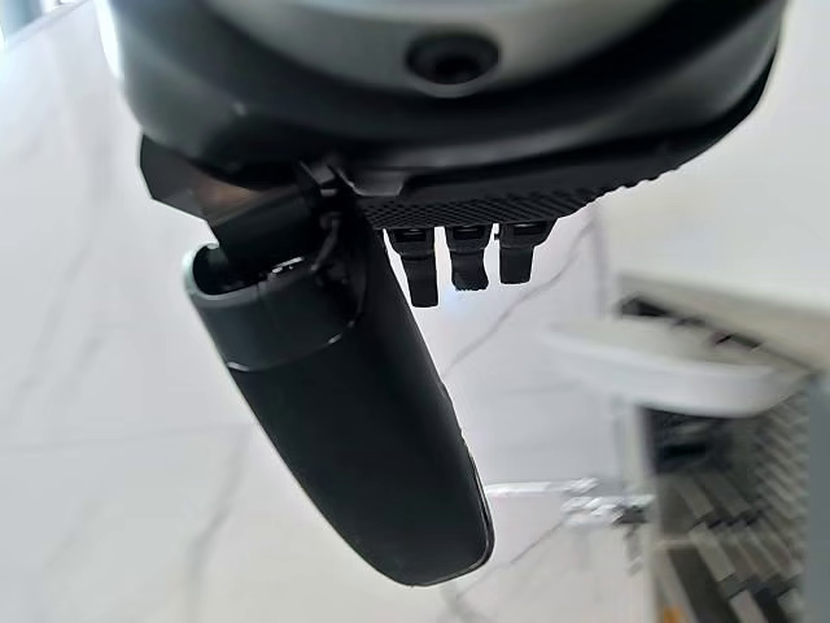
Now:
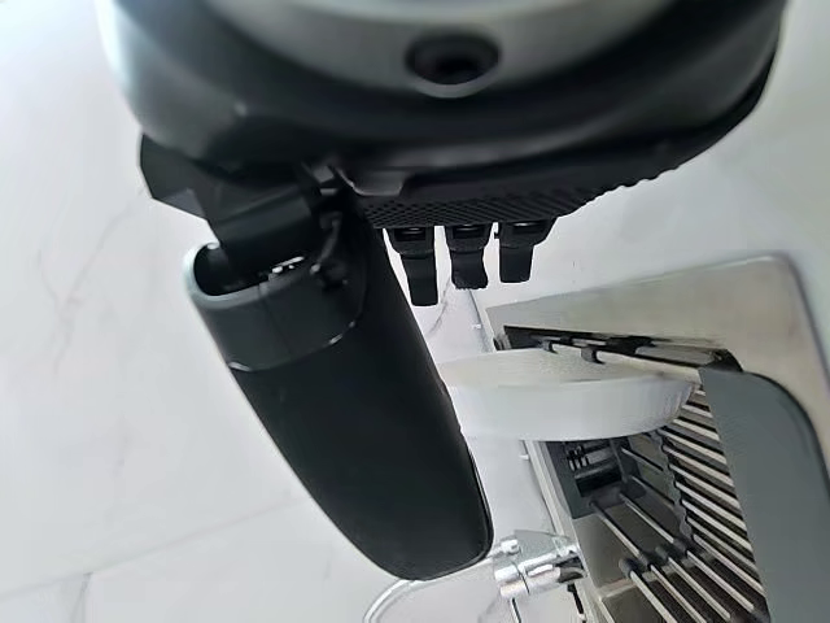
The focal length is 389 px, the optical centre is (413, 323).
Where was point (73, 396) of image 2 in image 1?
hidden
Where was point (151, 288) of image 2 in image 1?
hidden
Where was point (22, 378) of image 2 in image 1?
hidden
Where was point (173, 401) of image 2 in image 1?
hidden
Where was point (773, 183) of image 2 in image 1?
out of view
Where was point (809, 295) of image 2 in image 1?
out of view
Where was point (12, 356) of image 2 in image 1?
hidden
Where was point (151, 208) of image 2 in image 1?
hidden
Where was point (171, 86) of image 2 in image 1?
on the gripper
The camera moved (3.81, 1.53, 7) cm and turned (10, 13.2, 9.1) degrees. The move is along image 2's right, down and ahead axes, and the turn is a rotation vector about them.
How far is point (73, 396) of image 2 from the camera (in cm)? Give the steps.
Same point in image 1: hidden, so can't triangulate
Depth: about 56.5 cm
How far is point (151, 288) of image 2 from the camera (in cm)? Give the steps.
Same point in image 1: hidden, so can't triangulate
Depth: about 56.3 cm
